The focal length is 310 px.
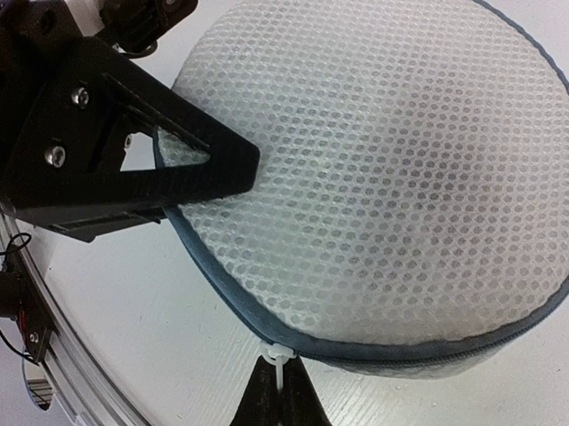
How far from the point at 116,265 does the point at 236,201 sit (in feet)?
0.78

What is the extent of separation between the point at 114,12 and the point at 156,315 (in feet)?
0.74

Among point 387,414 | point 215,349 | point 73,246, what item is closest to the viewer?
point 387,414

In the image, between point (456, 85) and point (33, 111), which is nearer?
point (33, 111)

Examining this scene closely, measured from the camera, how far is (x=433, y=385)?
0.15 m

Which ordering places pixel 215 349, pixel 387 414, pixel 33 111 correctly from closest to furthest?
pixel 33 111
pixel 387 414
pixel 215 349

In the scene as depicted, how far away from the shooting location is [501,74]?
0.292ft

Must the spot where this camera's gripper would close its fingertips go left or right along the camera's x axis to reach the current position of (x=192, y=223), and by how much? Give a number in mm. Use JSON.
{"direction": "left", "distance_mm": 28}

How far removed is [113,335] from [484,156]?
0.32 meters

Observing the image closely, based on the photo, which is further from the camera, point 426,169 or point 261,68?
point 261,68

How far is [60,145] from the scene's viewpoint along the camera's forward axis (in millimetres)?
78

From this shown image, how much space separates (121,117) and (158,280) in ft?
0.57

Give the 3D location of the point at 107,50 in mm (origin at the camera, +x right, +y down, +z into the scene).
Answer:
(-59, -57, 84)

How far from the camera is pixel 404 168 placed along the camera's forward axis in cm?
8.8

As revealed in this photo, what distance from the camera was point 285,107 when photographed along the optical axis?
0.341 feet

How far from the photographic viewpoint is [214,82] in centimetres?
10.9

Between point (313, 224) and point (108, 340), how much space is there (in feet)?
0.89

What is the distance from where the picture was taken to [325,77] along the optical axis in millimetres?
106

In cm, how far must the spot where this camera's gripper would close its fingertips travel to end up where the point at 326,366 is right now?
10.3

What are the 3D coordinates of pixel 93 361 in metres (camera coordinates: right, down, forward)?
(-0.191, 0.153, 0.250)

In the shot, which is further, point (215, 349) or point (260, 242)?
point (215, 349)

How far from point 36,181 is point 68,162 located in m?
0.01

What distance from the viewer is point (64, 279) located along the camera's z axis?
0.30 m

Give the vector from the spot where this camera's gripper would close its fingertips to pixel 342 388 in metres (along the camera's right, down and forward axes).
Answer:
(0.041, 0.061, 0.078)

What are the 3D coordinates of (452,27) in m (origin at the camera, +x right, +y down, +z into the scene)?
(0.075, -0.081, 0.100)

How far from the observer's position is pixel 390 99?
0.324 feet

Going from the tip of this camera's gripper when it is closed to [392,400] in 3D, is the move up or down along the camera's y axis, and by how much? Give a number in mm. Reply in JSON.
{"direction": "down", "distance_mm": 67}
